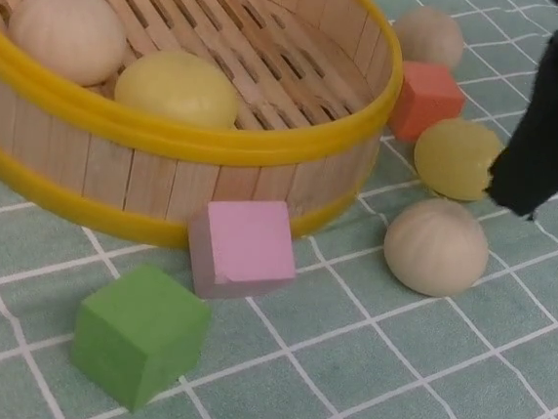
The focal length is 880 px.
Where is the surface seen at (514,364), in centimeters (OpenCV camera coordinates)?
(11.1, 7.4, 40.8)

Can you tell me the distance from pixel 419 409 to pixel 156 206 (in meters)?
0.146

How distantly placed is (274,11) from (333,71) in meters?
0.064

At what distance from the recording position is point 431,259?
1.348ft

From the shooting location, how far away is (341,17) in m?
0.515

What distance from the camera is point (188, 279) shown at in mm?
398

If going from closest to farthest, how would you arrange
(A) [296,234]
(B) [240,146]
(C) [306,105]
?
(B) [240,146]
(A) [296,234]
(C) [306,105]

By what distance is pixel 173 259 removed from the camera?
406 mm

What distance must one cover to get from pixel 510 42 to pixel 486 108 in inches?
4.49

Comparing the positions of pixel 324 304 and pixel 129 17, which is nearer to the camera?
pixel 324 304

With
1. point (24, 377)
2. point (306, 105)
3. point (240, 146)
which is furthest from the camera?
point (306, 105)

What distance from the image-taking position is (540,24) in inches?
28.13

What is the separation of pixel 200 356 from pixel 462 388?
11.8cm

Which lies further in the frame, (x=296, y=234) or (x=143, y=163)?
(x=296, y=234)

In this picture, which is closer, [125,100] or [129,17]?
[125,100]

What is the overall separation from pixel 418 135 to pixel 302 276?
0.149 meters

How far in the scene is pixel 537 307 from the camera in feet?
1.454

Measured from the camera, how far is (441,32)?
0.571 meters

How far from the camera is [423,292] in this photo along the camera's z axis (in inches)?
16.77

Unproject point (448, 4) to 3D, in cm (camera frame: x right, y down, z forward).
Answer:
(13.4, -16.3, 69.1)

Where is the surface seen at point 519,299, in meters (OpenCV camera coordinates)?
(0.124, 0.046, 0.444)

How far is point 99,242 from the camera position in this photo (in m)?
0.403

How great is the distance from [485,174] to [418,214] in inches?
2.87
